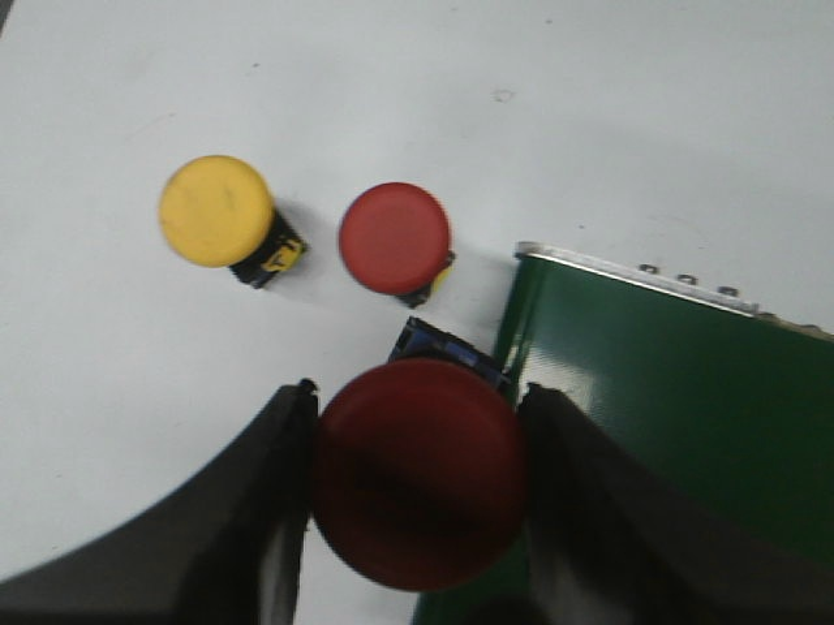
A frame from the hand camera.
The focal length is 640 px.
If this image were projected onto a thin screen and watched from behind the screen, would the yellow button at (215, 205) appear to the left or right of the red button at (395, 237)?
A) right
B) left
A) right
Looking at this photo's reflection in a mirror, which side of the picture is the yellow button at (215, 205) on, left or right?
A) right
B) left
A) right
